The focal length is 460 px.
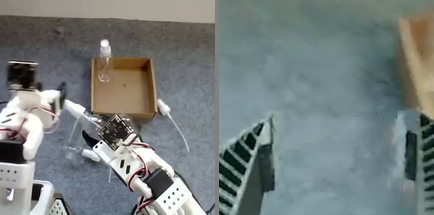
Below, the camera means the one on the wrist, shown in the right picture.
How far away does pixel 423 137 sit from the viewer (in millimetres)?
113

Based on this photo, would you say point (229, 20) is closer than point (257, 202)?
No

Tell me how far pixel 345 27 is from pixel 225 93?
4.17 inches

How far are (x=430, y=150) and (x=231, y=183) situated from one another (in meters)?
0.045

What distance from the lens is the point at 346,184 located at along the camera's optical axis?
0.955ft

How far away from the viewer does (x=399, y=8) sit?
36.6 centimetres

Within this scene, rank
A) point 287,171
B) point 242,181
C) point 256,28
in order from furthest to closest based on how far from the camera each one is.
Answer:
point 256,28, point 287,171, point 242,181

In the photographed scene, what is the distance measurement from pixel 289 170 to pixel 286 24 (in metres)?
0.119

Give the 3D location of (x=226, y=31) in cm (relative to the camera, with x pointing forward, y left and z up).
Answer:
(34.4, 7.7, 5.8)

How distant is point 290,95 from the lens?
320 mm

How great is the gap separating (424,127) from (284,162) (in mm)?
188

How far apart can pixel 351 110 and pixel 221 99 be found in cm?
9.0

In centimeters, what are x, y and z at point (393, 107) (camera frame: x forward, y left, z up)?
(32.0, -4.6, 0.0)

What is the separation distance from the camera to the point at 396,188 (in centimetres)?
29.2

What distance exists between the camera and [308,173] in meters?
0.292

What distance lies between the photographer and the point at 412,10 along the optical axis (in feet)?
1.198

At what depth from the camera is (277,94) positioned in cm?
32.0

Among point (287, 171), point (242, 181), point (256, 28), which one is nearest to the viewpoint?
point (242, 181)

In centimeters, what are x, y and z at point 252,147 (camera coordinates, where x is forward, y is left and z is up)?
(12.2, 2.0, -1.1)

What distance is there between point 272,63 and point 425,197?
0.827ft

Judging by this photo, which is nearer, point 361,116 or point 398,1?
point 361,116

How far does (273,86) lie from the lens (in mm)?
323
